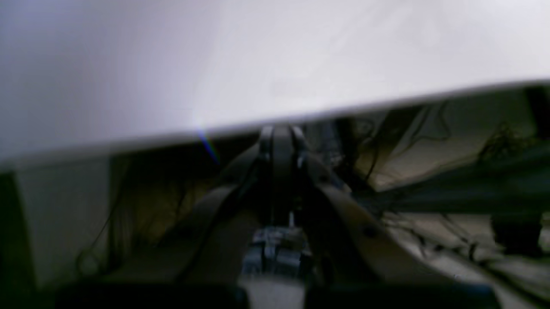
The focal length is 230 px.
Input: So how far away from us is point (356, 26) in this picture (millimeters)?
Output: 214 mm
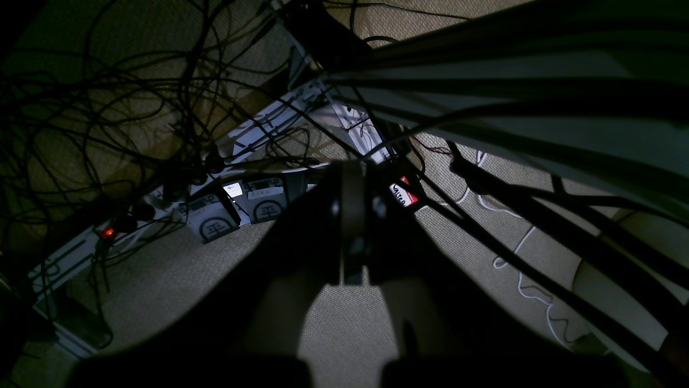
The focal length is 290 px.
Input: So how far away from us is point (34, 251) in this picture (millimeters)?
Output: 613 mm
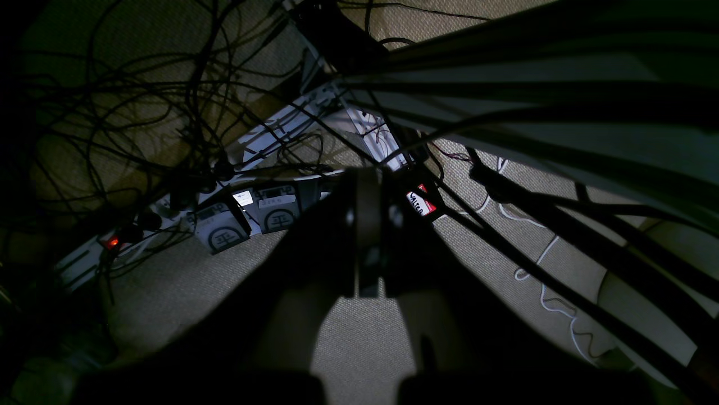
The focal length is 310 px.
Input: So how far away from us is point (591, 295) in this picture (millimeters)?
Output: 1083 mm
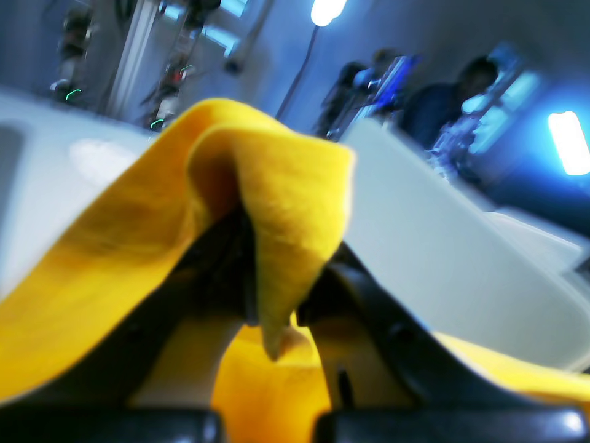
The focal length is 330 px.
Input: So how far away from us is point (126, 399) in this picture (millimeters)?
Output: 47 mm
